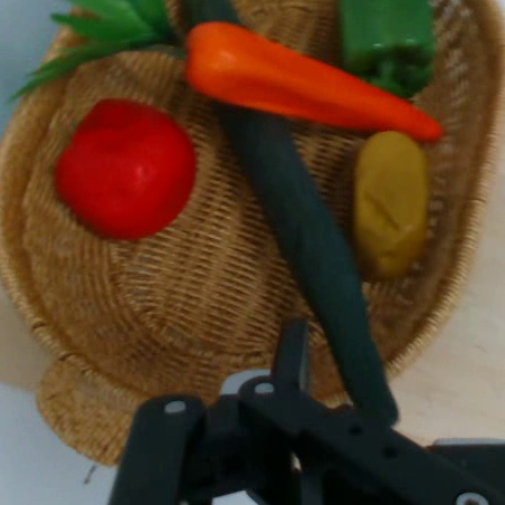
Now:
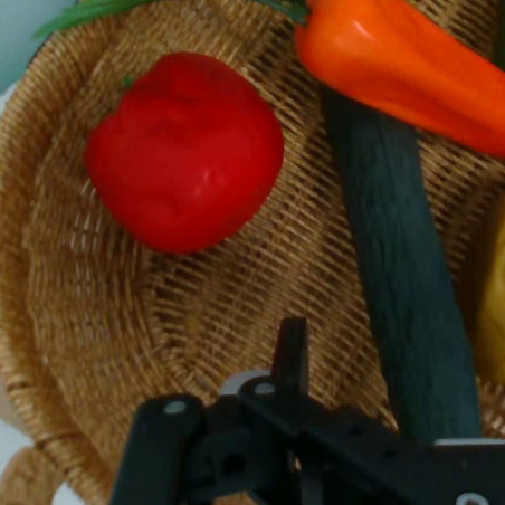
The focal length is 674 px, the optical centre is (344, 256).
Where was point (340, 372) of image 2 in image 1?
[274, 304]
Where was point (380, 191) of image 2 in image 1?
[267, 160]
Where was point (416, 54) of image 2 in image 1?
[267, 62]
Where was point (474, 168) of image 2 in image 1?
[343, 145]
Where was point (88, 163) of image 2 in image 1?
[59, 182]
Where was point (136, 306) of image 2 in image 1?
[114, 289]
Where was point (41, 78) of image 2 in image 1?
[16, 131]
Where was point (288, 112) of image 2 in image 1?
[199, 134]
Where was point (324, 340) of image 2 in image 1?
[258, 285]
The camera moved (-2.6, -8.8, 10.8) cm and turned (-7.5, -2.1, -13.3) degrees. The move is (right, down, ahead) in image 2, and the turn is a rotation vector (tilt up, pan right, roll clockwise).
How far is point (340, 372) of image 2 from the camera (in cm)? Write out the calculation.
Same point in image 1: (274, 304)
Lens distortion: small
Corrected for the turn = (274, 304) rotated by (7.5, 2.1, 13.3) degrees = (300, 202)
Shift in y = 202 - 372 = -170 px
Pixels from centre = 202 - 256 = -54 px
Depth = (focal length × move down - pixels from centre × move ahead) / shift = (674 × (-8.8) - (-54) × 10.8) / (-170) = (-5931.2 - (-583.2)) / (-170) = -5348 / (-170) = 31.5 cm
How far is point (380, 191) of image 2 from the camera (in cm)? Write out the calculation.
Same point in image 1: (267, 160)
Lens distortion: small
Corrected for the turn = (267, 160) rotated by (7.5, 2.1, 13.3) degrees = (325, 56)
Shift in y = 56 - 191 = -135 px
Pixels from centre = 56 - 256 = -200 px
Depth = (focal length × move down - pixels from centre × move ahead) / shift = (674 × (-8.8) - (-200) × 10.8) / (-135) = (-5931.2 - (-2160)) / (-135) = -3771.2 / (-135) = 27.9 cm
